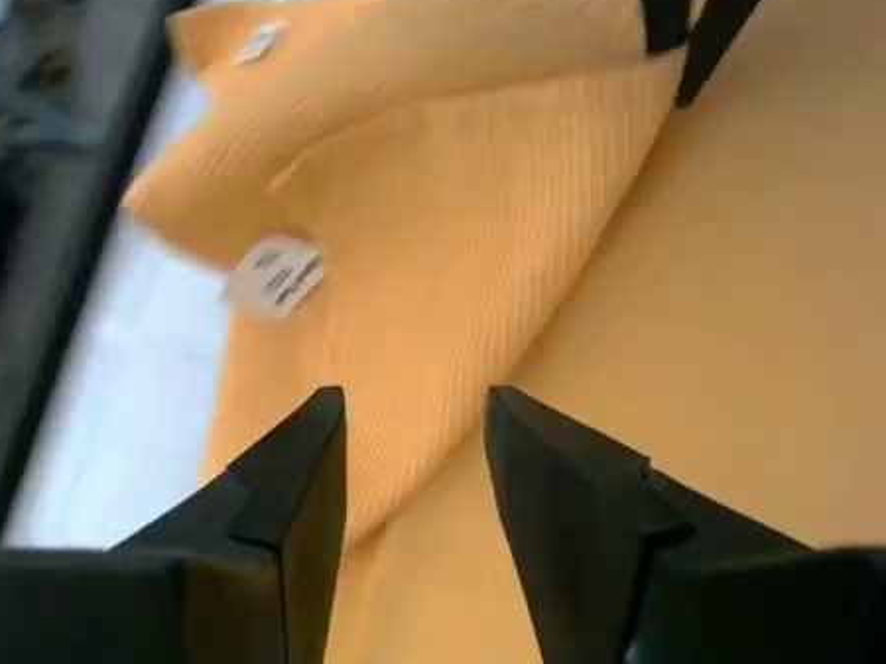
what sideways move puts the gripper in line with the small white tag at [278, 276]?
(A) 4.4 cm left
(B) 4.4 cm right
(A) 4.4 cm left
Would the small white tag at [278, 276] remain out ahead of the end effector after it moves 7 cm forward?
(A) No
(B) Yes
(B) Yes
